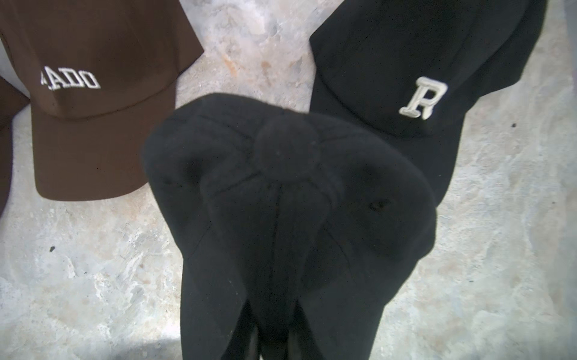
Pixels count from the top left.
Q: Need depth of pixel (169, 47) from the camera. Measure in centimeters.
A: 21.1
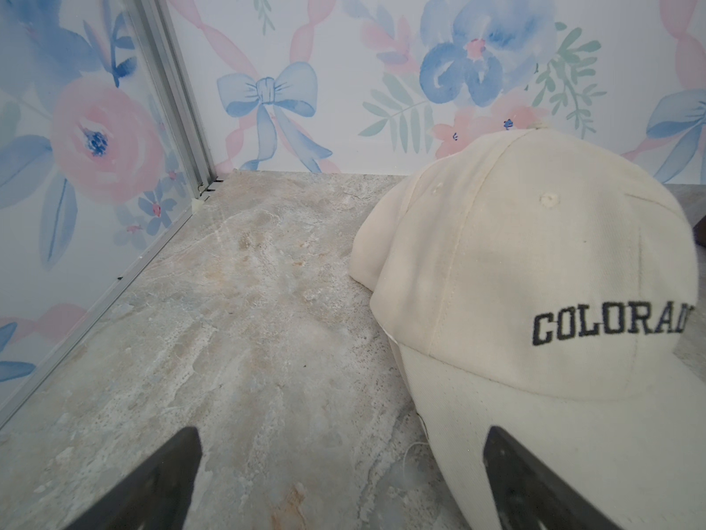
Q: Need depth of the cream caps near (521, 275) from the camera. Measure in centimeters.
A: 14.8
